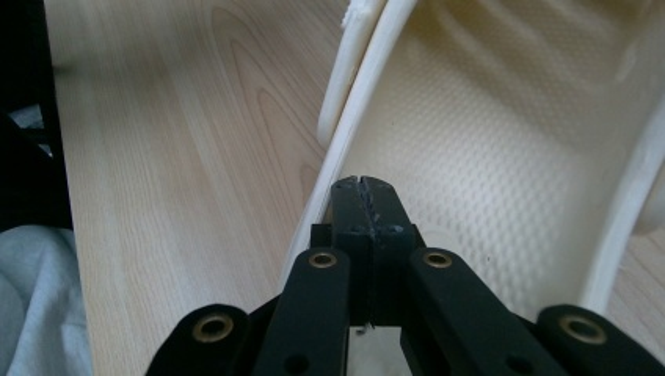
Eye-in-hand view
<question>How much extra depth does the point at (101, 50) have over the point at (421, 165)? I need it in centimetres. Number only.</question>
<answer>8.6</answer>
<question>Between the clog at (502, 165) and the point at (112, 213), which is nearer the lens?</question>
<answer>clog at (502, 165)</answer>
<question>What's the distance from my viewpoint to the point at (231, 248)? I need it in centimetres. Number only.</question>
<answer>15.9</answer>
<question>What's the depth of the point at (141, 173) in this frame? I need it in centimetres. Number only.</question>
<answer>18.9</answer>
